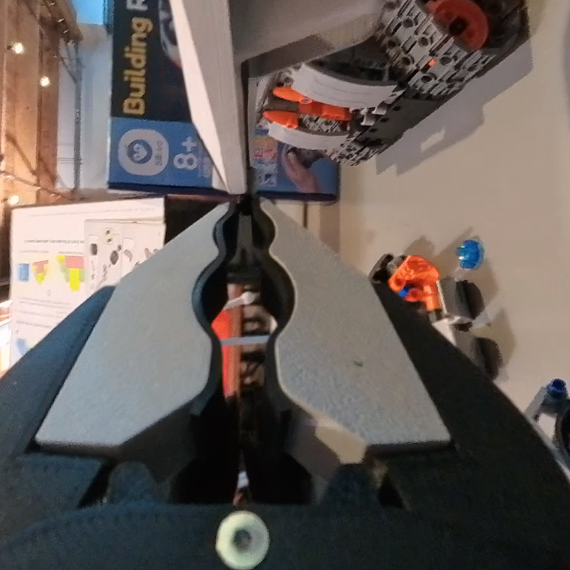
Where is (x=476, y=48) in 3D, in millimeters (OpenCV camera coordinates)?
(93, -118, 210)

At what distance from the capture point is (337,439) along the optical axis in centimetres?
6.8

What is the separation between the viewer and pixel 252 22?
10.6 centimetres

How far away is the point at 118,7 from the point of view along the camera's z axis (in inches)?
13.77

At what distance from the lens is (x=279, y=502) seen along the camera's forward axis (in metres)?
0.226

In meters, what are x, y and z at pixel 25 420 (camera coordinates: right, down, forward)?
(-0.041, 0.021, 0.065)

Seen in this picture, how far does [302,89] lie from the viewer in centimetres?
22.8

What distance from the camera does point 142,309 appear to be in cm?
8.6

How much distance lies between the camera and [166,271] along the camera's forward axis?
9.7 centimetres

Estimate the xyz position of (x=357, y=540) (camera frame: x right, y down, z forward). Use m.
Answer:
(0.008, 0.029, 0.053)

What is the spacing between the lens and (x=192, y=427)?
0.070m

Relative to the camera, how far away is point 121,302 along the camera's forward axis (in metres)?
0.088
